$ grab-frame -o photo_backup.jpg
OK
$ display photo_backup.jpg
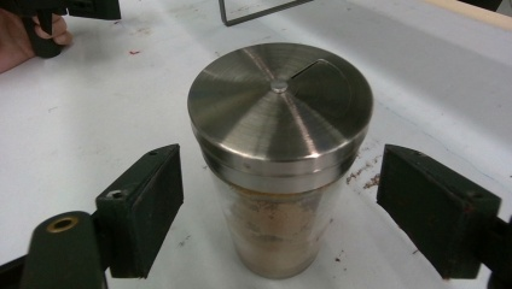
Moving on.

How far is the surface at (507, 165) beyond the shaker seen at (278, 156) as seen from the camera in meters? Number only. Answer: 0.111
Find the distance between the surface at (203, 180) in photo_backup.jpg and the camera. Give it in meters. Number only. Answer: 0.173
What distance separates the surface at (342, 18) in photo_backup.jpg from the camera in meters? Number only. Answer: 0.320
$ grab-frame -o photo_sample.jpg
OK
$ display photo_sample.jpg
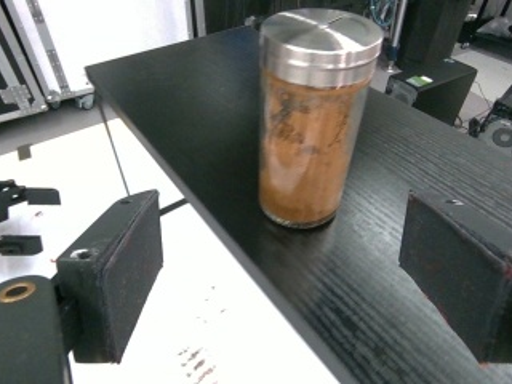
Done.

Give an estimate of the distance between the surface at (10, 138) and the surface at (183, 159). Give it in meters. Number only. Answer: 1.910
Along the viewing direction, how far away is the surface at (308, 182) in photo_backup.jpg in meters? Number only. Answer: 0.063
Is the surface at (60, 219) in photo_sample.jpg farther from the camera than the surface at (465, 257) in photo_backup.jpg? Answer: Yep
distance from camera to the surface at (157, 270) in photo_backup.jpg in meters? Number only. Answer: 0.137
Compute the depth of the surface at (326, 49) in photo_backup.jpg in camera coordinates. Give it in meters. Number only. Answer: 0.275
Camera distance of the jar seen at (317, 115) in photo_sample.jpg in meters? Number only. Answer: 0.143
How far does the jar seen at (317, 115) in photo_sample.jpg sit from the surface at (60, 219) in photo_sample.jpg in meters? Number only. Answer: 0.457
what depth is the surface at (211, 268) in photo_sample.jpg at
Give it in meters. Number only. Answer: 0.426
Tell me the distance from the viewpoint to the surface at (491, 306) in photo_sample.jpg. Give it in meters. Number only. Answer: 0.068
